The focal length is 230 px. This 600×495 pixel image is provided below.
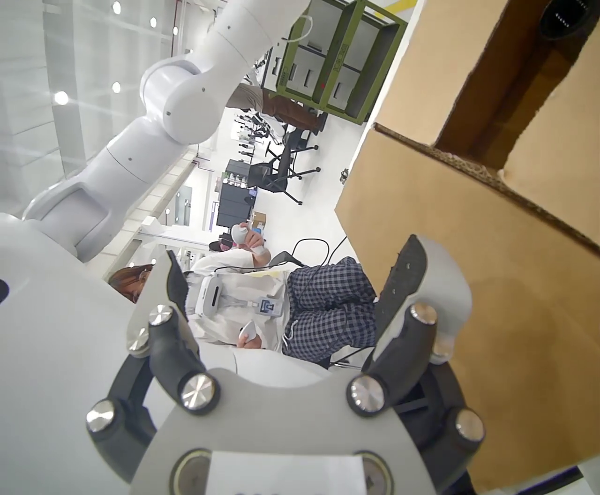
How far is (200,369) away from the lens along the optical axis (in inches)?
2.48

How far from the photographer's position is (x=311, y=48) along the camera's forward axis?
1379 millimetres

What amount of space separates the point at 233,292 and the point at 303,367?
2.018 ft

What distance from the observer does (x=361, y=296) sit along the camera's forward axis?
2.541 ft

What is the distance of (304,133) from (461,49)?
10.232ft

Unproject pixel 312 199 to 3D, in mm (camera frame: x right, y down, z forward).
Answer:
(212, -410, 2513)

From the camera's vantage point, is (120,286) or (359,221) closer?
(359,221)

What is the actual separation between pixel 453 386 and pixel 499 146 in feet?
1.049

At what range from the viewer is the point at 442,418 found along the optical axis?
0.204 ft

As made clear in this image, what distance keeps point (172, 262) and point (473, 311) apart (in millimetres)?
163

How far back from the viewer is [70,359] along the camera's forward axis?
193 mm

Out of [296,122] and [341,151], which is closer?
[341,151]

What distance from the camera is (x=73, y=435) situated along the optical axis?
6.38 inches

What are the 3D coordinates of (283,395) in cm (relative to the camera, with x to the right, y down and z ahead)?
(-0.3, 4.1, 5.6)

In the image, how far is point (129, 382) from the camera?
6.7 centimetres

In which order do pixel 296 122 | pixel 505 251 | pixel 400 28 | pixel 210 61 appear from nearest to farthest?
pixel 505 251 → pixel 210 61 → pixel 400 28 → pixel 296 122

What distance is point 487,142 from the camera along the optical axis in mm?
272

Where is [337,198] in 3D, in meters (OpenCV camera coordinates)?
(0.380, -0.333, 1.959)

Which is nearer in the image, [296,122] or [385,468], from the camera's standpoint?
[385,468]

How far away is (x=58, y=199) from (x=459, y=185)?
492 millimetres

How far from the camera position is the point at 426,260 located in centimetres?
8.1

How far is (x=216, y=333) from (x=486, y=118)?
982mm

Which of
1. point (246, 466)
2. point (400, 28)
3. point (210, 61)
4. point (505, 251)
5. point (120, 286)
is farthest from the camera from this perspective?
point (400, 28)
